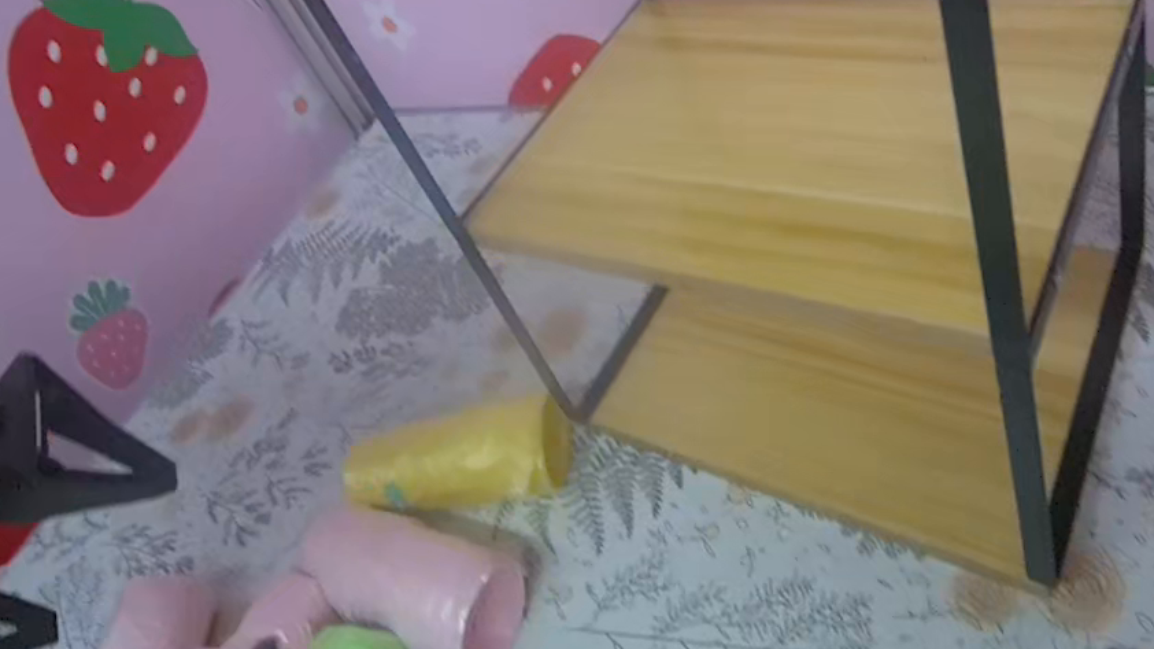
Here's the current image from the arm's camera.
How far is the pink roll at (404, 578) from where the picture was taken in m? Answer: 0.498 m.
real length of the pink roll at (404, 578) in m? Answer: 0.137 m.
